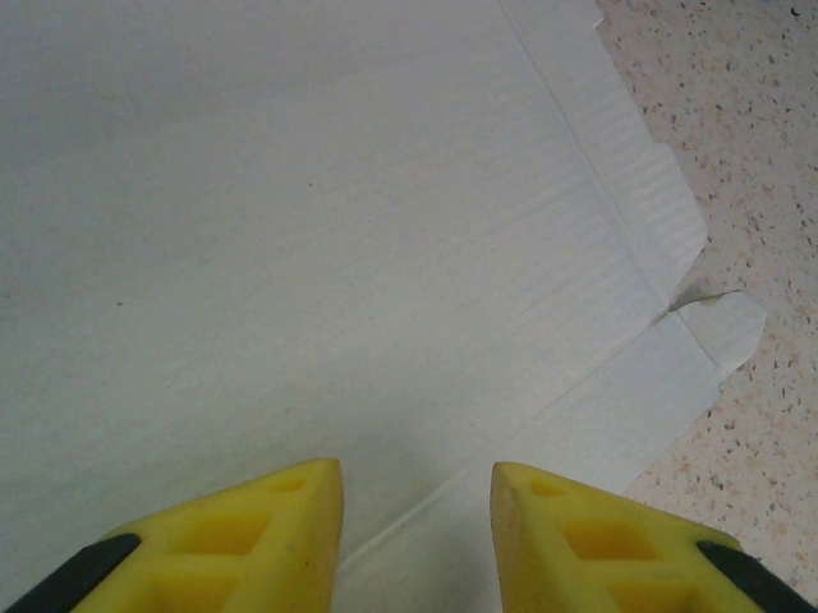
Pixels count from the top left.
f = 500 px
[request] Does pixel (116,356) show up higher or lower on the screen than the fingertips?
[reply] In the frame, pixel (116,356) appears higher than the fingertips.
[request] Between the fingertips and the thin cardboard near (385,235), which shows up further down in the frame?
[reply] In the frame, the fingertips appear further down.
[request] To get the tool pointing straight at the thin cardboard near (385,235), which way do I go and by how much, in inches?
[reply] I'd say 0.3 inches to the left and 1.4 inches up.
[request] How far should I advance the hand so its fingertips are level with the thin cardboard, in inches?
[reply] Estimated 1.7 inches.
